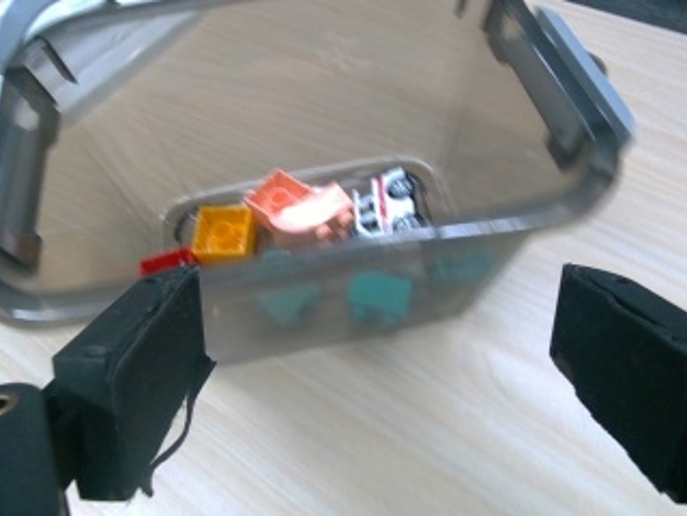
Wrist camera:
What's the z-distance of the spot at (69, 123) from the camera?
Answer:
234 millimeters
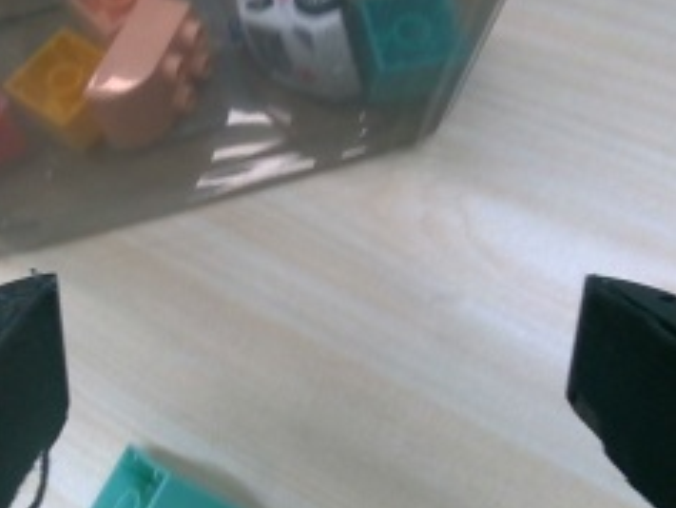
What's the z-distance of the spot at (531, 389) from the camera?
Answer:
200 millimeters
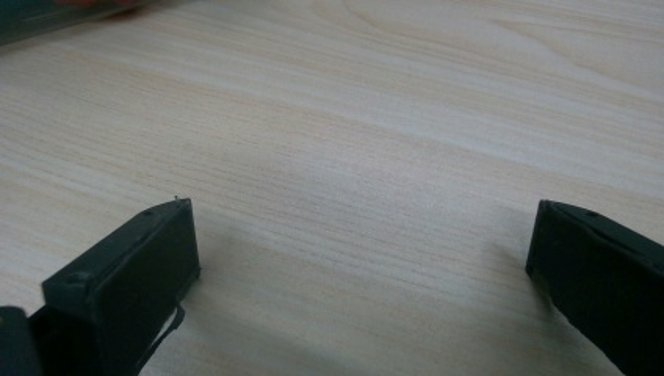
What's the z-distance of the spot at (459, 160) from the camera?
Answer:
114 millimeters
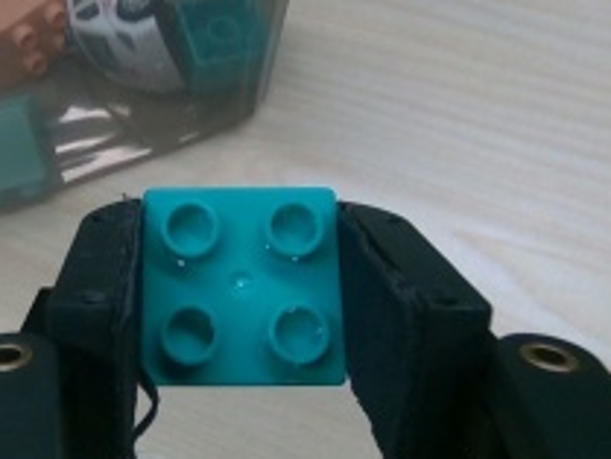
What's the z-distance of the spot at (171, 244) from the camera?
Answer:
96 millimeters
